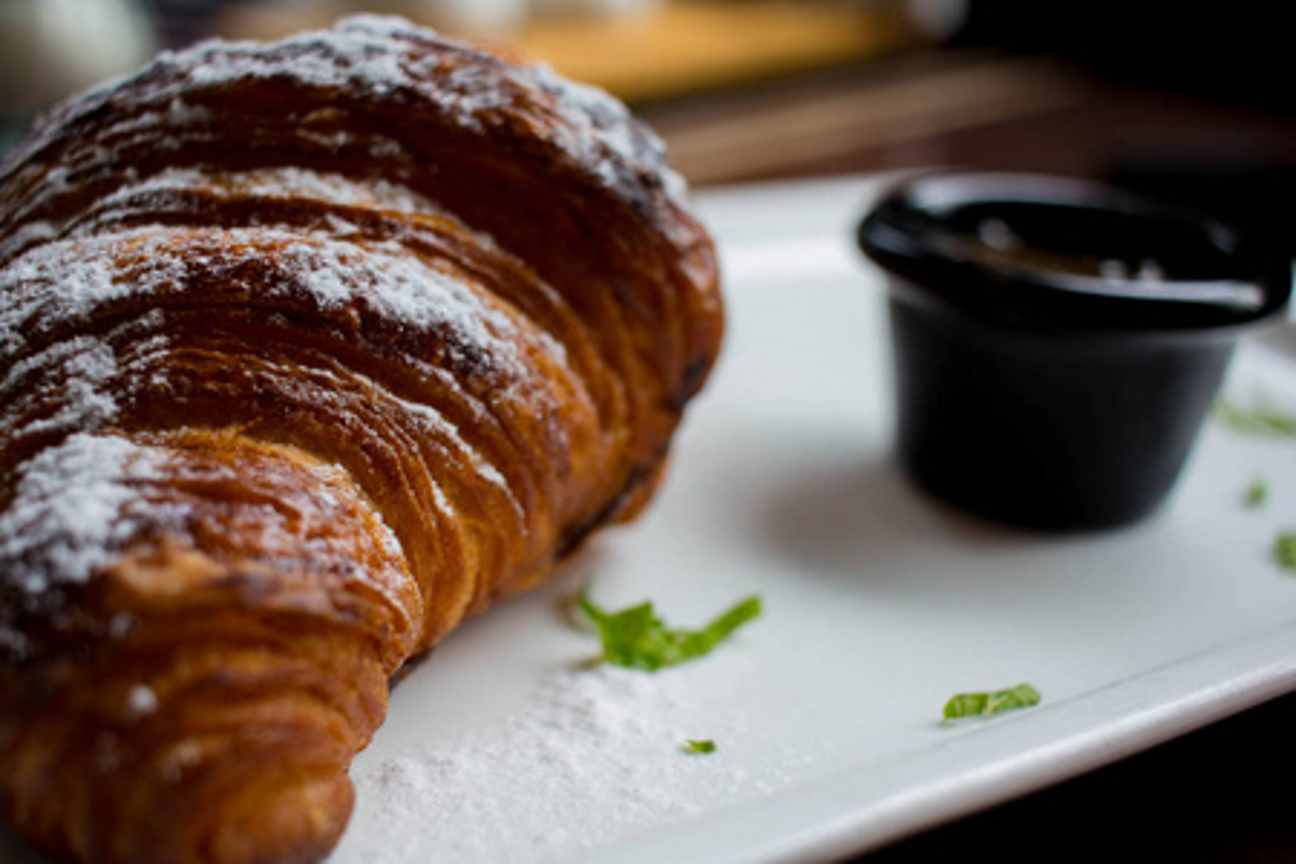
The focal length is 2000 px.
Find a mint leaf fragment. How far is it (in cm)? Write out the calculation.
Location: (655, 637)
Edge pixels: (600, 635), (758, 614)
Span in pixels = sqrt((758 - 600)**2 + (635 - 614)**2) = 159 px
Actual span ~ 1.9 cm
Depth = focal length * actual span / span in pixels = 2000 * 1.9 / 159 = 23.9 cm
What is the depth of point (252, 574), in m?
0.19
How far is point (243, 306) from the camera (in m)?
0.21
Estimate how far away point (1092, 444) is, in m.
0.27
